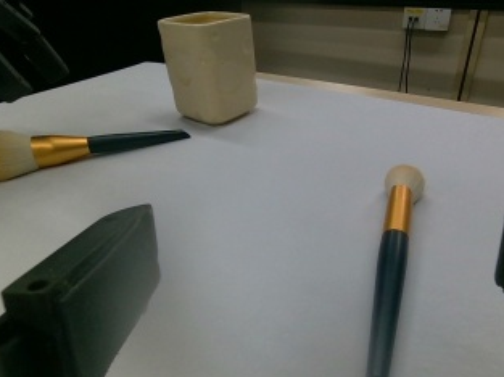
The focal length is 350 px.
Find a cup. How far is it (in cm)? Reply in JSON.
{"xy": [208, 44], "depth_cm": 35.0}
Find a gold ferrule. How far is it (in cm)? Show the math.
Position in the image: (57, 149)
Edge pixels: (60, 136), (60, 163)
Apparent size = 163 - 136 = 27 px
Real size ≈ 2.6 cm
Depth = focal length · real size / apparent size = 350 · 2.6 / 27 = 33.7 cm
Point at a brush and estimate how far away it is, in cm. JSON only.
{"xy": [4, 155], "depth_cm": 30.3}
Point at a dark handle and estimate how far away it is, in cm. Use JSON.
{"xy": [110, 142], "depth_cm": 34.5}
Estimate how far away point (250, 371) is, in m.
0.16
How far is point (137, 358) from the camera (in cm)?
16.9
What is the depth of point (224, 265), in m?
0.22
